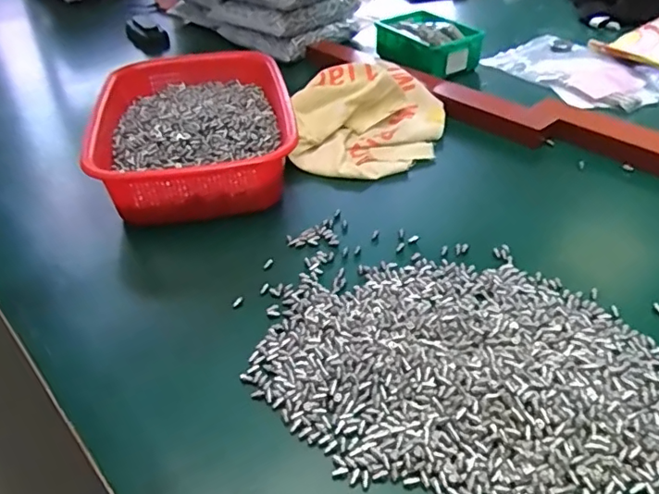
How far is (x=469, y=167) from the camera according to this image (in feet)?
1.997

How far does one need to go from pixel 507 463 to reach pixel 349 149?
0.394 meters

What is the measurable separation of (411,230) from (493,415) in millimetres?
208

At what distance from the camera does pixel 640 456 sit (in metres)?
0.337

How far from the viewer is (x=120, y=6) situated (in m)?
1.153

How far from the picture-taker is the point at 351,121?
646 mm

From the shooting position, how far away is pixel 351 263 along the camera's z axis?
0.492m

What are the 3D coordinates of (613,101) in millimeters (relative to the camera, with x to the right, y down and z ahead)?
(354, -182, 702)

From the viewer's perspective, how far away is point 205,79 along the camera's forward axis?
692 mm

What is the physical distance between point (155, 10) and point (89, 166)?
2.410 ft

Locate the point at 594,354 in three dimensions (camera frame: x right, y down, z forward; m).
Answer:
(0.186, 0.076, 0.394)

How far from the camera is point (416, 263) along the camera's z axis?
0.485 meters

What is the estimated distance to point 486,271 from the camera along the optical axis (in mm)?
473

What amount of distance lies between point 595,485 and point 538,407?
52mm

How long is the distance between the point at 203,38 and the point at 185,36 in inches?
2.14

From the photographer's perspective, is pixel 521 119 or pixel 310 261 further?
pixel 521 119

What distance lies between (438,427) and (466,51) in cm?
59.8

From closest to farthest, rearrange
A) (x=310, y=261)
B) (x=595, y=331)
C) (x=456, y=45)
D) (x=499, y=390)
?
1. (x=499, y=390)
2. (x=595, y=331)
3. (x=310, y=261)
4. (x=456, y=45)

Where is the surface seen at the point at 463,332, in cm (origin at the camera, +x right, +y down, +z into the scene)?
(9.9, 6.4, 41.2)

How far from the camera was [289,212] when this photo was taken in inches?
21.40

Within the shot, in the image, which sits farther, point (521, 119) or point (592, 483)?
point (521, 119)

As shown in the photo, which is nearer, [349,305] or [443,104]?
[349,305]

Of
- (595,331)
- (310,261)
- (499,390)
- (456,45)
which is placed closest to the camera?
(499,390)
